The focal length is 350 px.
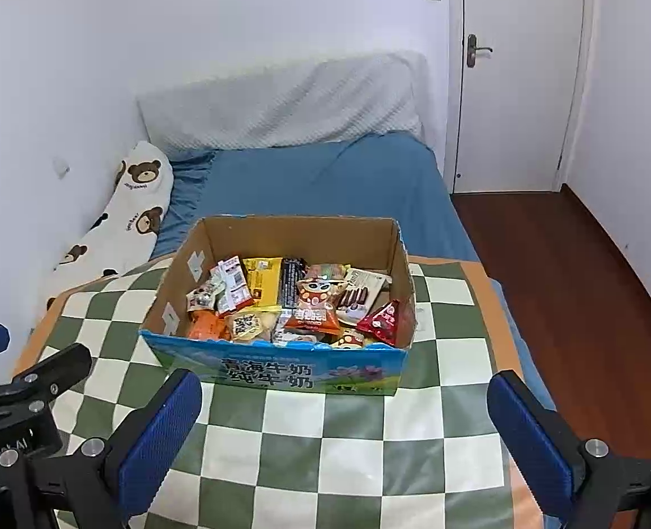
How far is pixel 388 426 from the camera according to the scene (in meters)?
0.414

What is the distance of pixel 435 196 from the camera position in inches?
50.80

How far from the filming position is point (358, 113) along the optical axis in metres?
1.680

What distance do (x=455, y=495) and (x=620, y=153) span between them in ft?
6.534

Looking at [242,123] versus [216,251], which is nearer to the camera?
[216,251]

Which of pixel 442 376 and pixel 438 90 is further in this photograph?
pixel 438 90

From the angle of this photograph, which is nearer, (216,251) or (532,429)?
(532,429)

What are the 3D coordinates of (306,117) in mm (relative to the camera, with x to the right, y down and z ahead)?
(-102, -757, 1696)

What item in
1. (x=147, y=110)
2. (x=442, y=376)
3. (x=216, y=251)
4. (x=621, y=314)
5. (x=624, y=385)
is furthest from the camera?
(x=147, y=110)

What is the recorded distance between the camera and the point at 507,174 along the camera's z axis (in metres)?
1.998

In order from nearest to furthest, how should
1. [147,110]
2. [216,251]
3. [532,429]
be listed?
[532,429]
[216,251]
[147,110]

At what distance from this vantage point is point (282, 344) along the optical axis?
46.5cm

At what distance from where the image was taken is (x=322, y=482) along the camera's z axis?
373mm

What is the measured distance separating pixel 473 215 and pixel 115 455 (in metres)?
2.093

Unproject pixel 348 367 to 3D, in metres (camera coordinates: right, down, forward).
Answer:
(0.026, 0.120, 0.395)

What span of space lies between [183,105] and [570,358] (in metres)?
2.272

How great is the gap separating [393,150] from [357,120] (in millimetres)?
282

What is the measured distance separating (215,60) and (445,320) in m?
1.736

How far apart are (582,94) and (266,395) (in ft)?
7.529

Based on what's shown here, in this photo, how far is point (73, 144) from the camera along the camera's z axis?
3.828 feet

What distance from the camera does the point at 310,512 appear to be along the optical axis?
1.149 feet

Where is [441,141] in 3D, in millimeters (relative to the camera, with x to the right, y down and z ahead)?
(660, -709, 1851)

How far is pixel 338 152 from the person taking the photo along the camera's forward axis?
5.357ft
